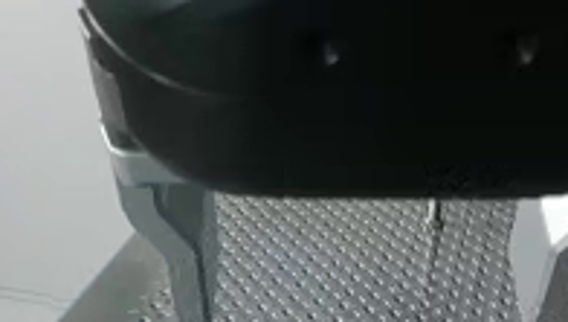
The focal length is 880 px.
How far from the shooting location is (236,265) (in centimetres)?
72.6

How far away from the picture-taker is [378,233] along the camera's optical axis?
77.5 centimetres

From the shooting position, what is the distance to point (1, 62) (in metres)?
1.65

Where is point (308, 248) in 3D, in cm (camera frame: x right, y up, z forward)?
(2.1, -7.4, 75.2)

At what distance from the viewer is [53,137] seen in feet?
5.57

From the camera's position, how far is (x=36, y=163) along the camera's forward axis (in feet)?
5.70

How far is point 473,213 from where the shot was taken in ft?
2.65

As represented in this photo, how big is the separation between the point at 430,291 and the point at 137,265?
0.791 feet

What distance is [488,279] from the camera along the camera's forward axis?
70.7 centimetres

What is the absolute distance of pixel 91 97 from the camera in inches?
64.16

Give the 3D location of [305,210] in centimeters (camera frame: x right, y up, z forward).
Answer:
(2.0, -4.5, 81.2)

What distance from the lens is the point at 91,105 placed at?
1.64 m

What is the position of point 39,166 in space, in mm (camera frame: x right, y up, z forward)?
(-477, -13, 1739)
